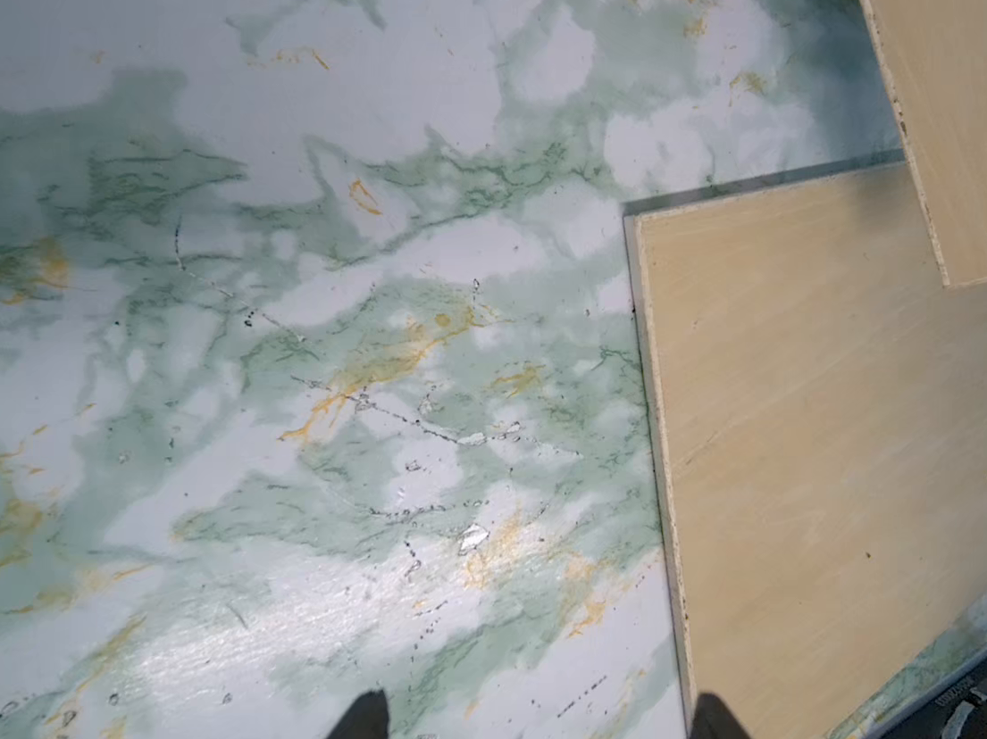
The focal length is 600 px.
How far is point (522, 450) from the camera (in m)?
0.232
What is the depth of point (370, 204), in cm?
19.2
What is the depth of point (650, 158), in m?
0.246
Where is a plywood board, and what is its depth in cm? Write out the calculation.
Position in the image: (869, 407)
Endpoints: (850, 173), (908, 660)
Size in pixels = sqrt((908 - 850)**2 + (660 - 173)**2) = 490 px
Physical size ~ 29.8 cm
Depth = focal length * physical size / size in pixels = 600 * 29.8 / 490 = 36.5 cm
